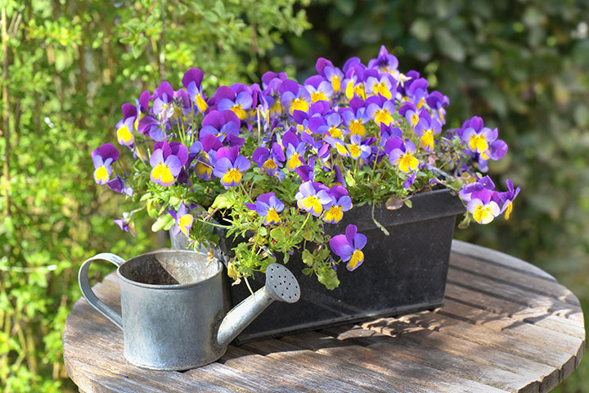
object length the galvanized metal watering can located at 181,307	8 in
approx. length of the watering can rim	4 in
